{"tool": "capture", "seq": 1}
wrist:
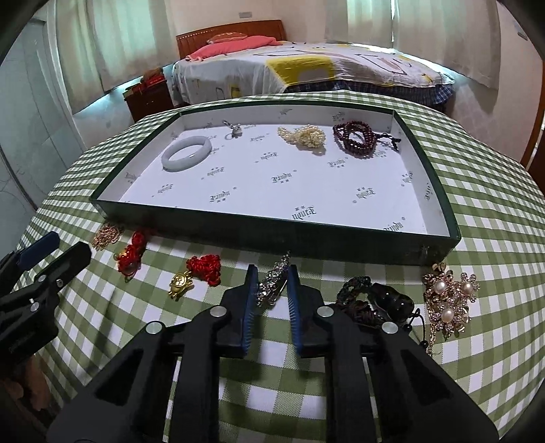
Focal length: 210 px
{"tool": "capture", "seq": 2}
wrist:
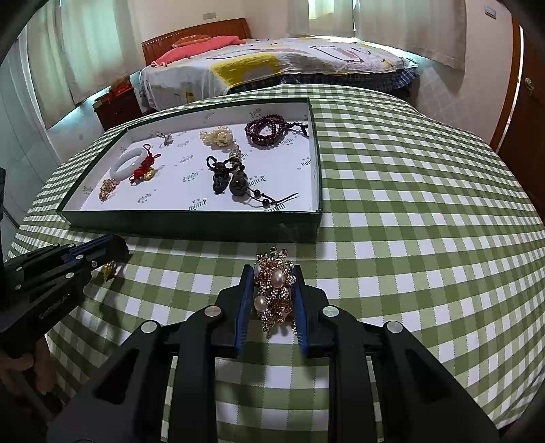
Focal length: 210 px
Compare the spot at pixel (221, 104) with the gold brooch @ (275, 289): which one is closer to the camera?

gold brooch @ (275, 289)

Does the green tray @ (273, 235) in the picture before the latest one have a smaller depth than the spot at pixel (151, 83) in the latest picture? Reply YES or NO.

YES

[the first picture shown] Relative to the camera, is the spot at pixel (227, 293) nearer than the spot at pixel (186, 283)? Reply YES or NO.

YES

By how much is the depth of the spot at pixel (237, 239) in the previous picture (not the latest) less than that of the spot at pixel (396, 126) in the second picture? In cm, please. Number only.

12.6

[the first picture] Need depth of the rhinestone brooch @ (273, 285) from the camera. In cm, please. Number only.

12.1

